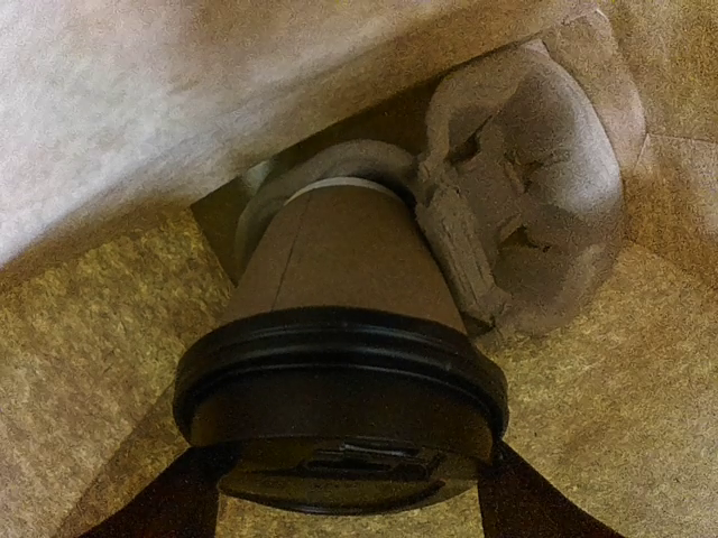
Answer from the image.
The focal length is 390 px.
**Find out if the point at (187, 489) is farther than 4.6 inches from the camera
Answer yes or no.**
no

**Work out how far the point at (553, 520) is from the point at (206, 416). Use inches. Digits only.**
3.0

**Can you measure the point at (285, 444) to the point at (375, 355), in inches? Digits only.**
1.0

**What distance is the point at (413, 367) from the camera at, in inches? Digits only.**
3.0

